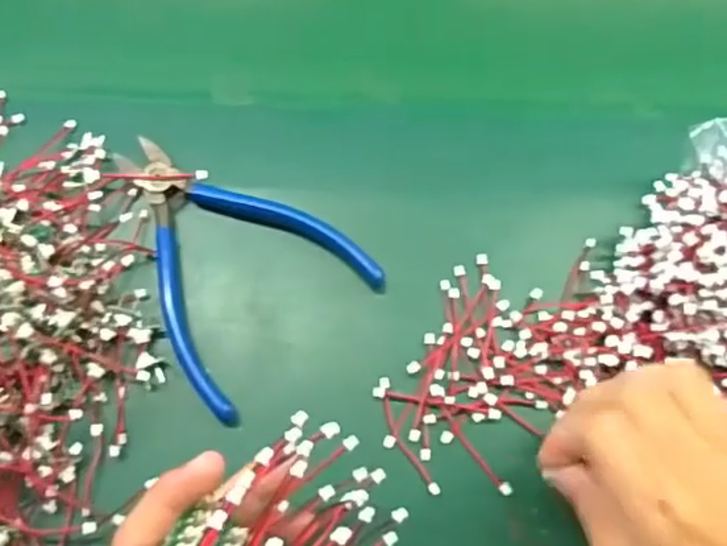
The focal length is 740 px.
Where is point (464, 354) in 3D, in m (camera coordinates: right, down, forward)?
(0.047, 0.038, 0.349)

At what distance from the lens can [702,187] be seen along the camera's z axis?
1.126 feet

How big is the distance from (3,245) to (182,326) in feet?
0.285

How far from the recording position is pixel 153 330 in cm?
35.2

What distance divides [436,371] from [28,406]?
0.183m

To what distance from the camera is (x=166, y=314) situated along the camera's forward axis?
13.77 inches

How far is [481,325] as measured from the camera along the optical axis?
357mm

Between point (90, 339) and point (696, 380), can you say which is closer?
point (696, 380)

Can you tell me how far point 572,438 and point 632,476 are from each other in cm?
2.7

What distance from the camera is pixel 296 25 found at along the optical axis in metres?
1.001

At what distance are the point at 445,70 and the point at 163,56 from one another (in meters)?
0.380

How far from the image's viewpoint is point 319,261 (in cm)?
37.8

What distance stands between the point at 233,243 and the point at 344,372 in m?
0.085

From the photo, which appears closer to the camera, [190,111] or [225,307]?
[225,307]

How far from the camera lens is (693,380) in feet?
0.936

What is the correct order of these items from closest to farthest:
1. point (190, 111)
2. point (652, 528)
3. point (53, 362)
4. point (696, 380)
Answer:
point (652, 528), point (696, 380), point (53, 362), point (190, 111)

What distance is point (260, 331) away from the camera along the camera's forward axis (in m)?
0.357

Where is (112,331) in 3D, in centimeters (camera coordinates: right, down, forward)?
(-11.6, 2.7, 34.4)

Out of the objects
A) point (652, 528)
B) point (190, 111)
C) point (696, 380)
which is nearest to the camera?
point (652, 528)

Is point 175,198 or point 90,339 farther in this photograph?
point 175,198

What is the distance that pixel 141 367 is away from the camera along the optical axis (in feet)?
1.123

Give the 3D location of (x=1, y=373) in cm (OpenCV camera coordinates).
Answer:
(-15.6, 4.4, 32.2)
